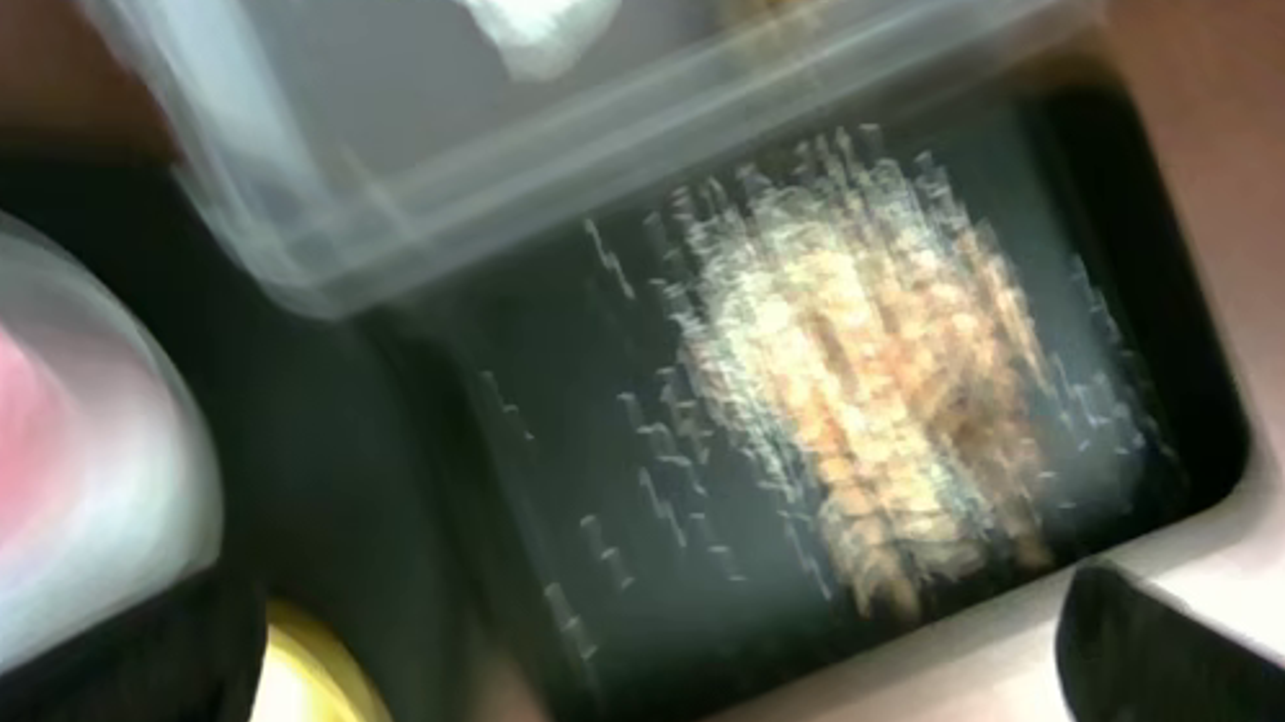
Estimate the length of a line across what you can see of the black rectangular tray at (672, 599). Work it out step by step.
Real size ≈ 28.7 cm
Opposite edges: (464, 538), (1182, 241)
Apparent size = √((1182 − 464)² + (538 − 241)²) = 777 px
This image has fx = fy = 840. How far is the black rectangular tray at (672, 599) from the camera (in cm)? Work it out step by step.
Depth = focal length × real size / apparent size = 840 × 28.7 / 777 = 31.0 cm
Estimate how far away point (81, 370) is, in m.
0.250
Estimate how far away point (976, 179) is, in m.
0.333
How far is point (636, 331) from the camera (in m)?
0.325
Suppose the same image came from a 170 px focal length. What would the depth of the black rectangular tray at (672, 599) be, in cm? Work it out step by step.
Depth = focal length × real size / apparent size = 170 × 28.7 / 777 = 6.3 cm
